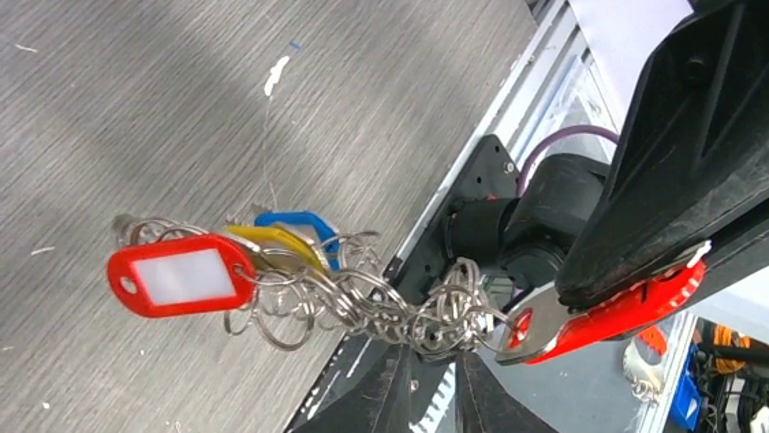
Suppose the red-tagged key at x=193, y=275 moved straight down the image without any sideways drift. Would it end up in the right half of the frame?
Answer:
no
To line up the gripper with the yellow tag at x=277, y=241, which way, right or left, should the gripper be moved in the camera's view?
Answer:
left
